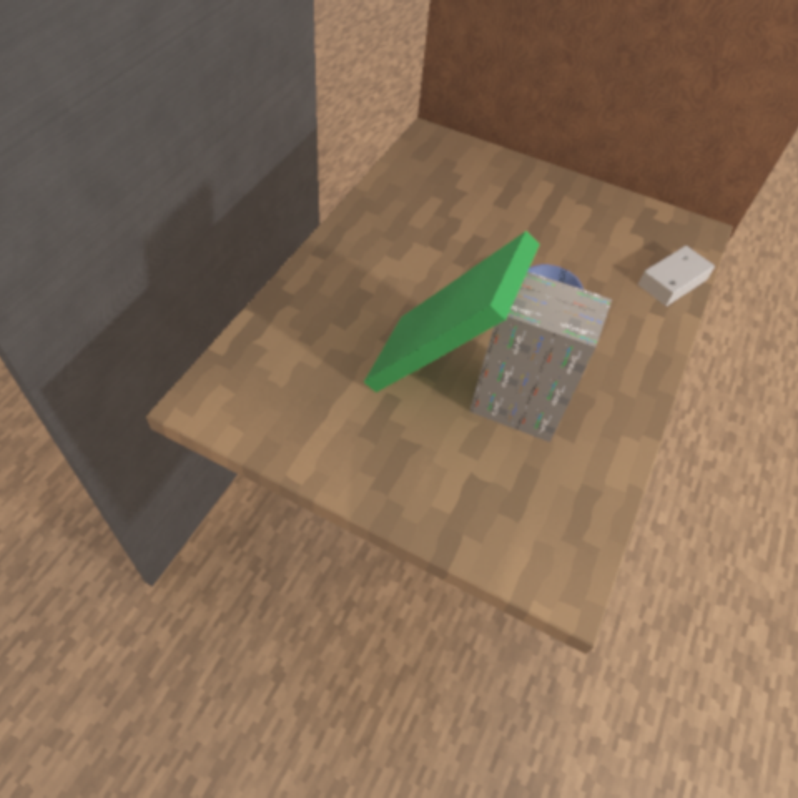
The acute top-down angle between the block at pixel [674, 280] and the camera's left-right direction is 38 deg.
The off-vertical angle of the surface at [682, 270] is 90 deg.
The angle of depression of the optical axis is 54 deg.
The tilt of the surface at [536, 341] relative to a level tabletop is 90 deg.
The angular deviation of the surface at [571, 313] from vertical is 90 deg.
